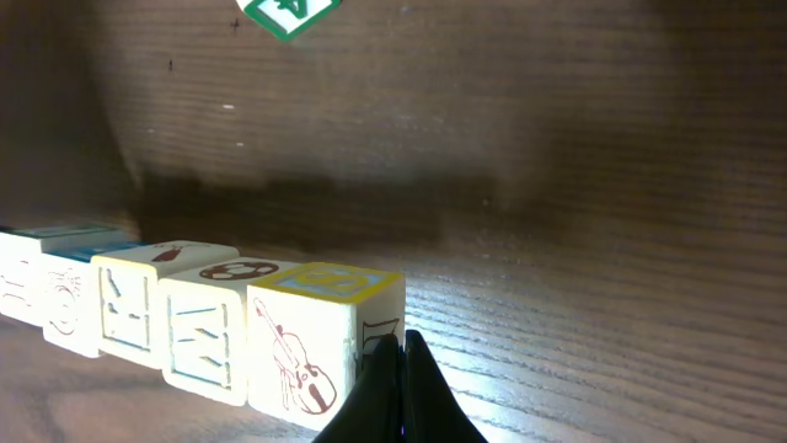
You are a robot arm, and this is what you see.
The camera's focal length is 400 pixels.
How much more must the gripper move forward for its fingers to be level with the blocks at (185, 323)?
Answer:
0.3 inches.
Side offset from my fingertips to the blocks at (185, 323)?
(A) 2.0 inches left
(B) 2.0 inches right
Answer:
(A)
